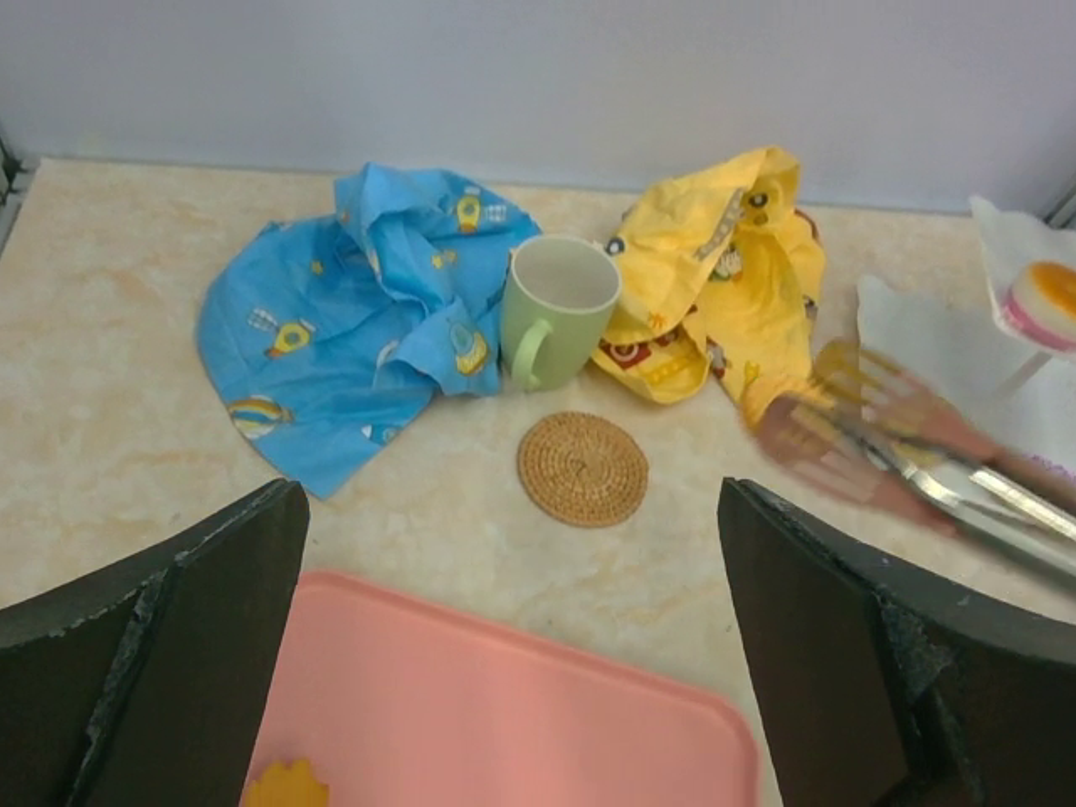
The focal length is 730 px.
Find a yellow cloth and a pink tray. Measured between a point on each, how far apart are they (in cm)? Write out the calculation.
Yellow cloth: pixel (713, 244), depth ~ 60.1 cm
Pink tray: pixel (441, 710), depth ~ 41.6 cm
Gap in the image plane ~ 37.2 cm
Depth gap = 60.1 - 41.6 = 18.5 cm
Total distance = sqrt(gap in the image plane**2 + depth gap**2) = sqrt(37.2**2 + 18.5**2) = 41.5 cm
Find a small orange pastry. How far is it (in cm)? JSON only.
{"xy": [1060, 310], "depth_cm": 48.6}
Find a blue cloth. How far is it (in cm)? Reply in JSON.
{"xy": [347, 327], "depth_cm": 56.6}
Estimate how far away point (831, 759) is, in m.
0.097
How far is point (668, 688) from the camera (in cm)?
44.2
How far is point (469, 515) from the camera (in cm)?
50.2
